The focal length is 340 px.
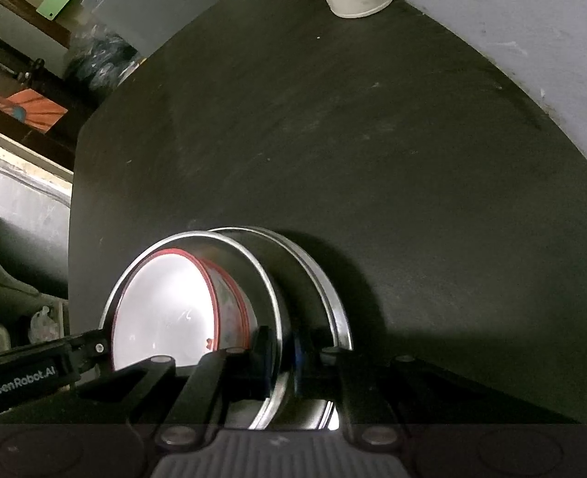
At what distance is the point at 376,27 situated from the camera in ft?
0.89

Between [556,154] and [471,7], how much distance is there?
116 mm

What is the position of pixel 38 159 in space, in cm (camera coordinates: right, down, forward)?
(-74.5, -24.4, 78.6)

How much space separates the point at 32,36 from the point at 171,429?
85.26 inches

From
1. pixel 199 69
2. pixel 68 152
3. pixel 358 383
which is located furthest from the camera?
pixel 68 152

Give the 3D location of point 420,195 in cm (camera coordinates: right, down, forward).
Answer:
(7.9, -2.7, 20.3)

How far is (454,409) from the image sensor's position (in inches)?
2.43

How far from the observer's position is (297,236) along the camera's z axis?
0.23 metres

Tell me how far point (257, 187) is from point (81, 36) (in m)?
1.78

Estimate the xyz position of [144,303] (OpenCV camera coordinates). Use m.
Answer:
(-0.074, 0.032, 0.157)

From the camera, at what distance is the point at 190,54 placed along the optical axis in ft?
1.37

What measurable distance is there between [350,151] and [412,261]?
0.307 ft

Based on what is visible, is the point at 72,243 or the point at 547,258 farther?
the point at 72,243

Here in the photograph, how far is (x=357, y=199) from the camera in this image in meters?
0.22

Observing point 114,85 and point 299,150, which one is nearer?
point 299,150

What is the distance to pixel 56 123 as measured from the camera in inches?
52.24

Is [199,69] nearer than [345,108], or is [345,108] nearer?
[345,108]

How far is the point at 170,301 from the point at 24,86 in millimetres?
1649

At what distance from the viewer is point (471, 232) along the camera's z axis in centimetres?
18.0

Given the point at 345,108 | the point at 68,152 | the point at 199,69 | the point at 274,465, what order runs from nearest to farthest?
1. the point at 274,465
2. the point at 345,108
3. the point at 199,69
4. the point at 68,152

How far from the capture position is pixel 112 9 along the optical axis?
2.582 ft

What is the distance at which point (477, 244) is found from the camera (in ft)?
0.58

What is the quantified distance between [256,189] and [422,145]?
12.9cm
